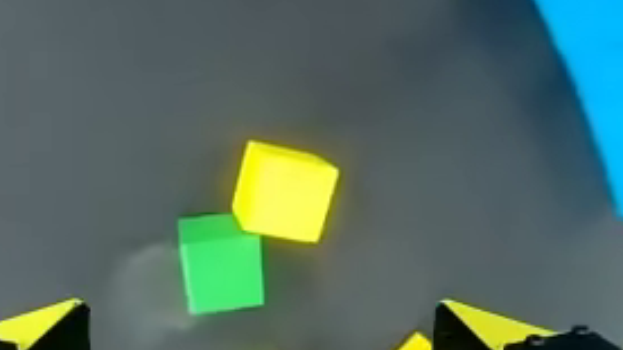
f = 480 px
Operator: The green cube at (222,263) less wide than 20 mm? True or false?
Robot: false
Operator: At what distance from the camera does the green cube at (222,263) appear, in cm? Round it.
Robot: ~17 cm
